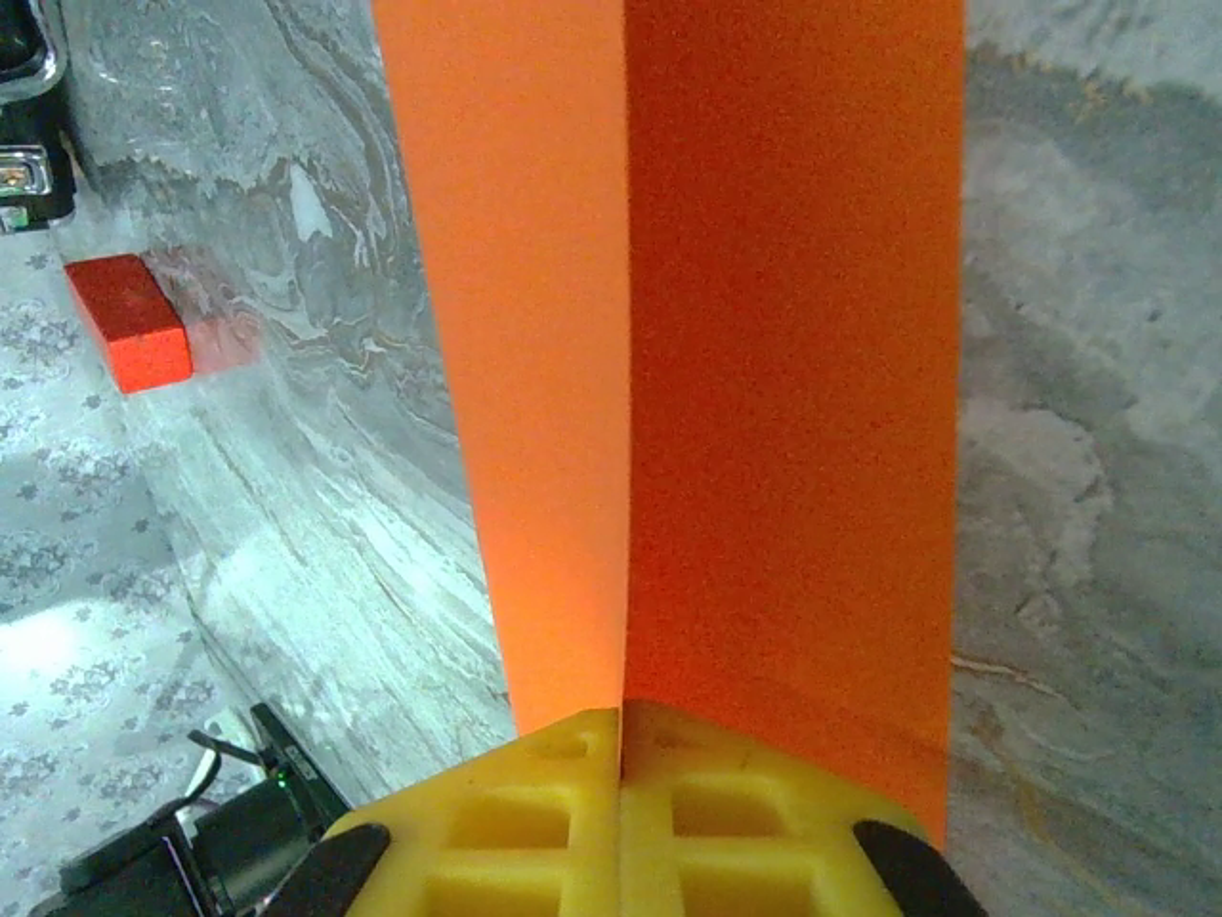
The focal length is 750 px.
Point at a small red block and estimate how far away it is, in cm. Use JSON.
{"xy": [134, 323], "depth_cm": 31.0}
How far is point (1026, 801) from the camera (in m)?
0.082
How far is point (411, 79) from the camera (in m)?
0.124
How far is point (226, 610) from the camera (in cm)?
51.6
